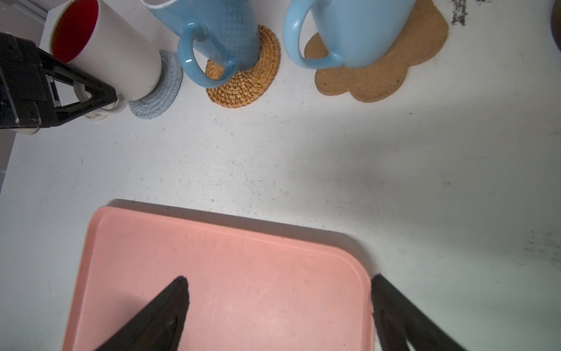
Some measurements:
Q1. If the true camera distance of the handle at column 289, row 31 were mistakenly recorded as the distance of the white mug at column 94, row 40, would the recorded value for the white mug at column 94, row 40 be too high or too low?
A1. too low

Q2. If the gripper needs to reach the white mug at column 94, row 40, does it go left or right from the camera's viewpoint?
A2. left

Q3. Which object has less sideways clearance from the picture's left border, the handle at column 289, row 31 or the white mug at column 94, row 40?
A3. the white mug

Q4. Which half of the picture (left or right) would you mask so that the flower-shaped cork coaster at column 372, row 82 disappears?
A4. right

